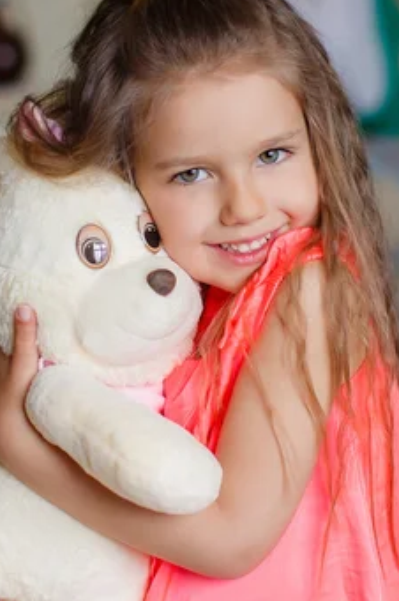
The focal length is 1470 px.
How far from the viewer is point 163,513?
0.96m

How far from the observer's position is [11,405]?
3.33 ft

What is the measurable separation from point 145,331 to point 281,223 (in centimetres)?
12

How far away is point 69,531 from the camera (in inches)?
39.5

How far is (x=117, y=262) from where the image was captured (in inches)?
39.4

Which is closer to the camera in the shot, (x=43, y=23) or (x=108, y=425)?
(x=108, y=425)

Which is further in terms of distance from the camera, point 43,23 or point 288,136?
point 43,23

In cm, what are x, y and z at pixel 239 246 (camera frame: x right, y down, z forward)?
(3, -4, 101)

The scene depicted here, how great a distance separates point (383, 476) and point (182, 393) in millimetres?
170

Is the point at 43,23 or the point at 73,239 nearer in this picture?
the point at 73,239

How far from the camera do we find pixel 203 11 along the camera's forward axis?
0.99 m

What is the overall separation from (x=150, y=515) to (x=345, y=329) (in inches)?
7.0

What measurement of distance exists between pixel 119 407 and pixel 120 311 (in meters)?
0.07

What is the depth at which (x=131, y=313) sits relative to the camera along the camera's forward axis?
978mm

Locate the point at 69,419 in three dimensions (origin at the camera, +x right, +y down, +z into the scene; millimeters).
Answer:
(-85, 78, 954)

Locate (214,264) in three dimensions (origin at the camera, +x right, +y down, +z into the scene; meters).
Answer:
(0.01, -0.02, 1.02)

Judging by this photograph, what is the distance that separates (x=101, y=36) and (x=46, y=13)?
2989 millimetres

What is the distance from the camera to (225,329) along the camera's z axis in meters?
1.01

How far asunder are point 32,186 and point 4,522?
232mm

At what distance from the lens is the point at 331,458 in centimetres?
104

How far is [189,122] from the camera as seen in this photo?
3.20ft
